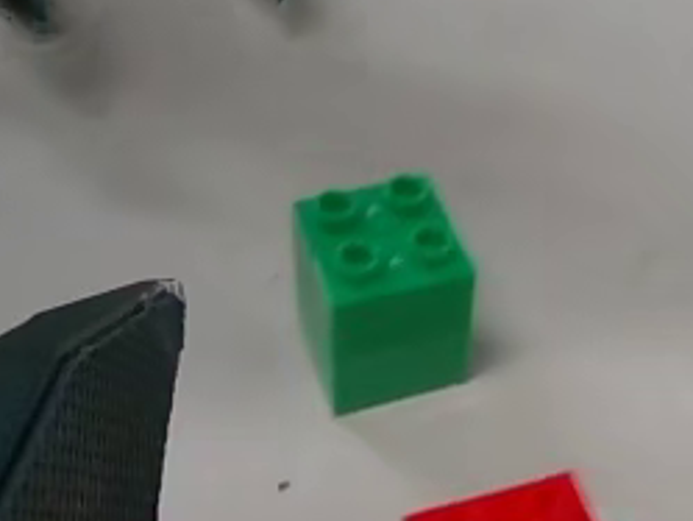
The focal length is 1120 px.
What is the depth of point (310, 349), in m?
0.240
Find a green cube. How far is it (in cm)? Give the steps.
Location: (385, 271)
Opposite edges: (360, 191), (413, 393)
Span in pixels = sqrt((413 - 360)^2 + (393 - 191)^2) = 209 px
True span: about 4.3 cm
Depth = focal length * true span / span in pixels = 1120 * 4.3 / 209 = 23.0 cm
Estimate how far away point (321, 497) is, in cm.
21.5
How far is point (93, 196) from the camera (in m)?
0.269
